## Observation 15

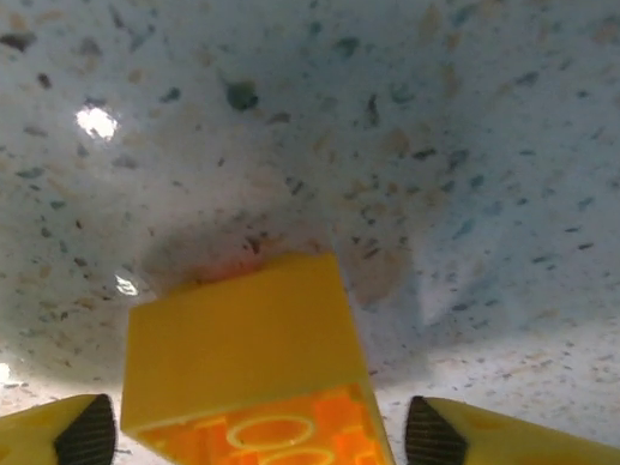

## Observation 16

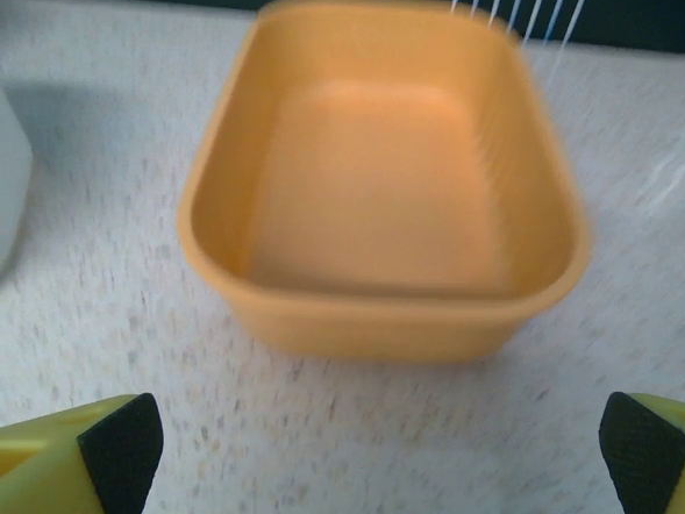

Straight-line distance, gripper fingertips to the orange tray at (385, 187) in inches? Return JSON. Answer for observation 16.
{"estimate_in": 8.0}

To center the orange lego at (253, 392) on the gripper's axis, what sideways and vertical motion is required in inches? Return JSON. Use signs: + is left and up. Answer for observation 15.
{"left_in": 0.0, "up_in": 1.2}

